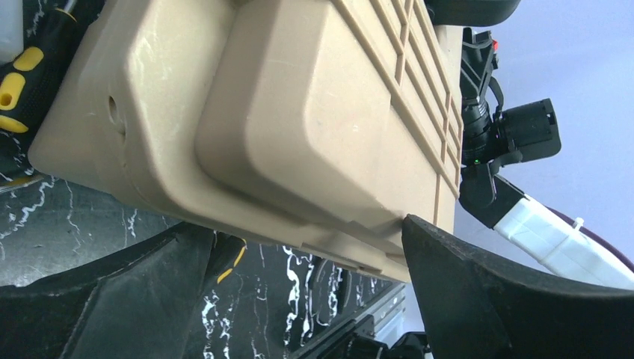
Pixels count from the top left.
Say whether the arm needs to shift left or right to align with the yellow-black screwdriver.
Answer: Left
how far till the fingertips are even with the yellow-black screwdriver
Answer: 8 cm
